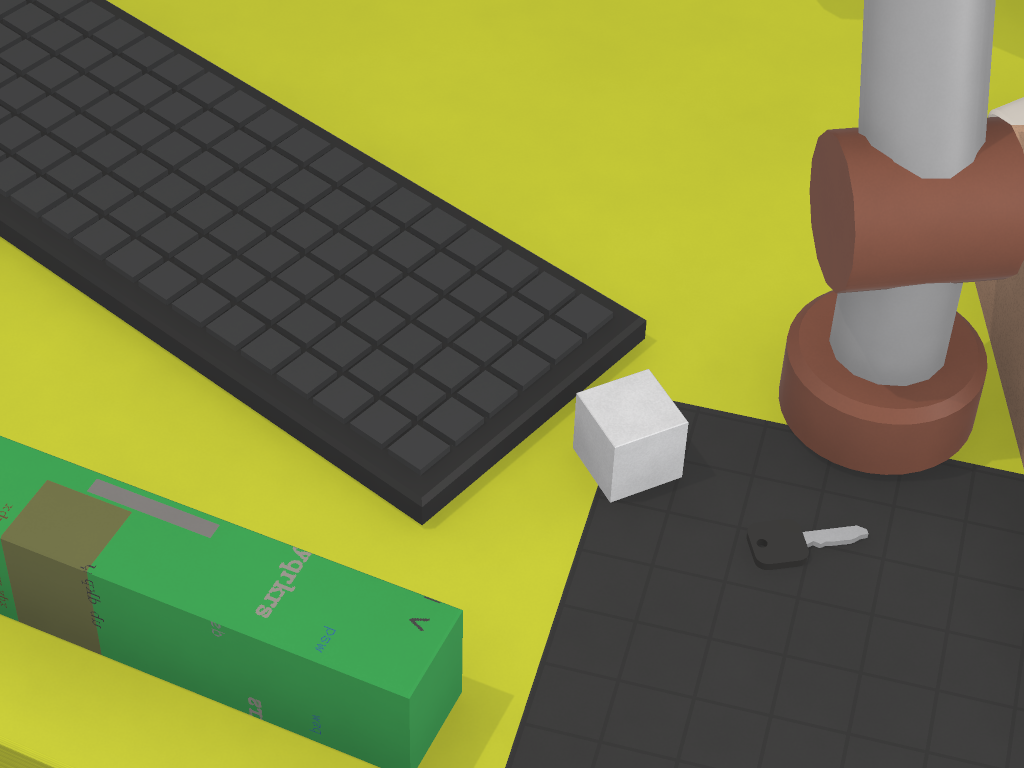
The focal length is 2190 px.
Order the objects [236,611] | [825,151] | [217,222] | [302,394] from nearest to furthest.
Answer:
[236,611] → [825,151] → [302,394] → [217,222]

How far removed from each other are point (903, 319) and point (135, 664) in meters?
0.29

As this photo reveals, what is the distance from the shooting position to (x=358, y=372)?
0.82 meters

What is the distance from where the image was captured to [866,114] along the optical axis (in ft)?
2.44

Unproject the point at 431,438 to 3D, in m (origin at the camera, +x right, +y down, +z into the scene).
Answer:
(-0.029, 0.020, 0.799)

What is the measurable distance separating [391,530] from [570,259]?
0.16m

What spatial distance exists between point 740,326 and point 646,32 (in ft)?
0.64

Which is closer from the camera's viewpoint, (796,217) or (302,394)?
(302,394)

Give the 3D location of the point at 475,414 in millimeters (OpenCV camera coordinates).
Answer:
(-13, 11, 808)

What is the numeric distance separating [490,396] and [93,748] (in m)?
0.20

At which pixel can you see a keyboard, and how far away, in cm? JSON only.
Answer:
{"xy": [285, 257], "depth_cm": 86.6}

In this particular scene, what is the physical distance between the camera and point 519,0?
101.9cm

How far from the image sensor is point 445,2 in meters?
1.02

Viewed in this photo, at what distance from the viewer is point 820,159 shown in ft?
2.52

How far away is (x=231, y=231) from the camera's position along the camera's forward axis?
2.874ft

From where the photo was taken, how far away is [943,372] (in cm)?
80.4

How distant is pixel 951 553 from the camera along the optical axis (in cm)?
78.9

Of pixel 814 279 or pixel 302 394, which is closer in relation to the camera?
pixel 302 394
